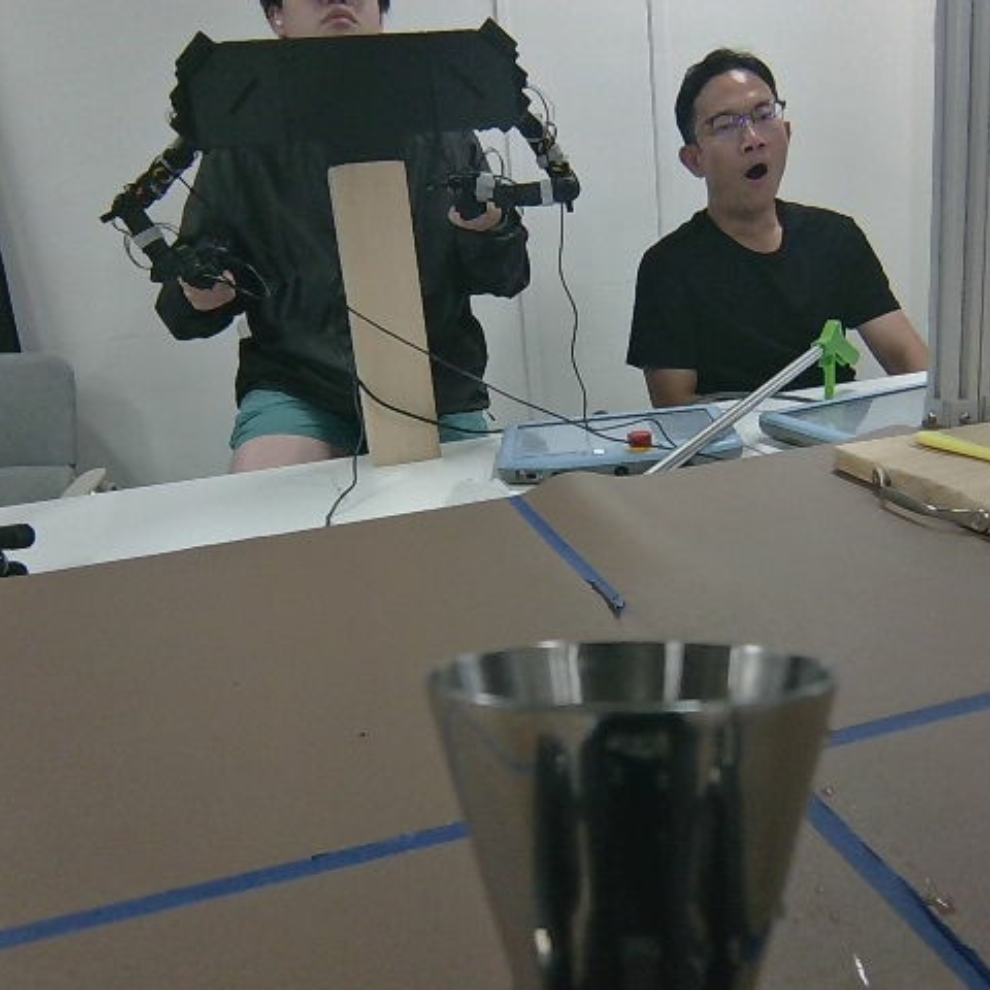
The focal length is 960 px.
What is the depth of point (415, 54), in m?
1.197
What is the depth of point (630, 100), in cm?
260.0
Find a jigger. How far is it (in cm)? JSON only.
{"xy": [590, 788], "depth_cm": 18.9}
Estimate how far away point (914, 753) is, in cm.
35.8
